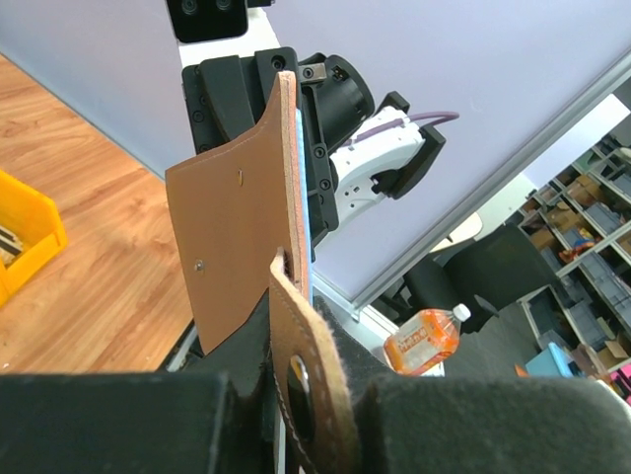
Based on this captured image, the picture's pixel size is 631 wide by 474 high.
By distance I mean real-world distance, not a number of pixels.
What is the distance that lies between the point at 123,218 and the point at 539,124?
75.3 centimetres

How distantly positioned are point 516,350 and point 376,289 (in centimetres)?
348.6

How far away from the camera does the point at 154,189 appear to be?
32.59 inches

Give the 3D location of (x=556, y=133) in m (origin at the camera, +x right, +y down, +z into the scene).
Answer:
(0.431, -0.185, 0.773)

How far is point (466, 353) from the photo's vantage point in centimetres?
319.9

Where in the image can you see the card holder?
(231, 237)

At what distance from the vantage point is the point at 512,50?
73.6 cm

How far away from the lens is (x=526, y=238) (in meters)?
2.56

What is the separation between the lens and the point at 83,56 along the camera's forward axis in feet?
2.81

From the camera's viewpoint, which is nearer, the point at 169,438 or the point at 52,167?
the point at 169,438

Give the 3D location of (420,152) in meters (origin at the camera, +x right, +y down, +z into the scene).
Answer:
(0.126, -0.102, 0.520)

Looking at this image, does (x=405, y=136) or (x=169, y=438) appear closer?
(x=169, y=438)

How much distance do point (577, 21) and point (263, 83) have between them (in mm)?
718

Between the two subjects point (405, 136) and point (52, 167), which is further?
point (52, 167)

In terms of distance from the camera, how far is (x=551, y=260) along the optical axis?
5.04 m

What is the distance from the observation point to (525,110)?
30.38 inches

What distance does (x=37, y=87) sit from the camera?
2.634 feet

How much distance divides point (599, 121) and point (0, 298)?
13.450 feet
